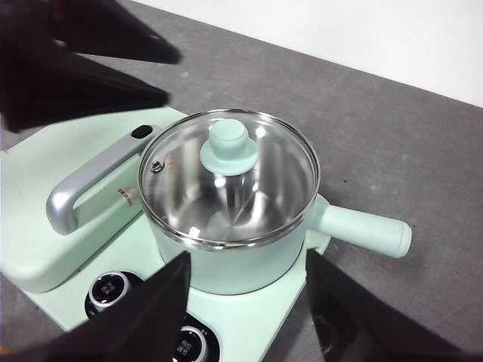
the lid measured width: 0.154 m.
the lid observed depth: 0.288 m.
